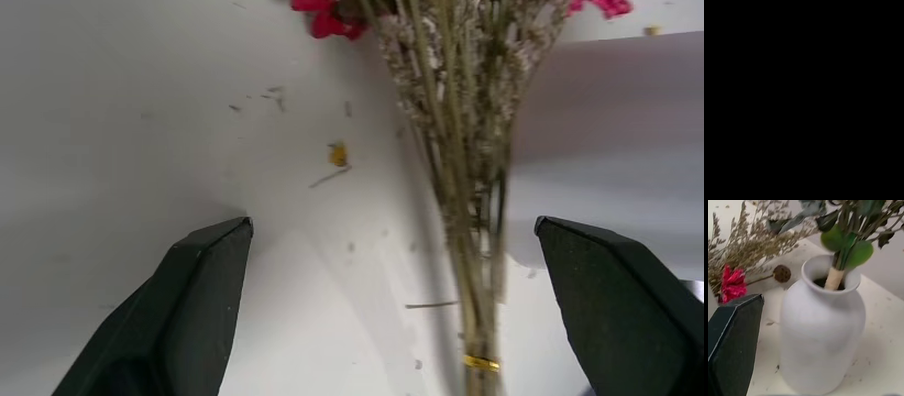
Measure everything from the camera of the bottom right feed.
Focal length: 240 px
<question>At what distance from the camera does the round vase near (821, 327) appear? Use centimeters. A rough figure will do.</question>
<answer>20</answer>
<question>Could you tell me whether the round vase near (821, 327) would fit into a gap 18 cm wide? (Y/N)</question>
<answer>Y</answer>
